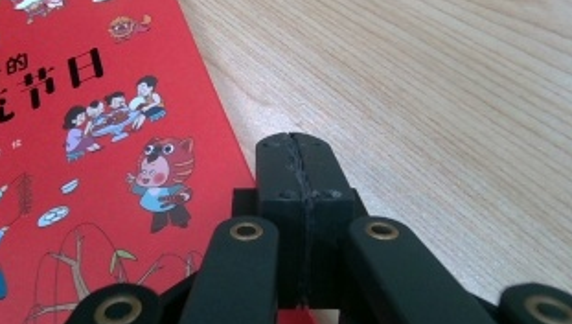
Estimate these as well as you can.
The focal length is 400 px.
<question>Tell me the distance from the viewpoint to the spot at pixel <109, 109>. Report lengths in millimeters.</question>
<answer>130</answer>
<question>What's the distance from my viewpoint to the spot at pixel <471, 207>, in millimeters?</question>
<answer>116</answer>
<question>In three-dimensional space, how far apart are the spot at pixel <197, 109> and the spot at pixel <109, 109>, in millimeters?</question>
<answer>31</answer>
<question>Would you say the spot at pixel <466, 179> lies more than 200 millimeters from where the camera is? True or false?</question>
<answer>false</answer>
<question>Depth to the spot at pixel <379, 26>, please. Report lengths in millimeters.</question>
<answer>146</answer>
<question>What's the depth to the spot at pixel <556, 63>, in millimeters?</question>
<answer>132</answer>
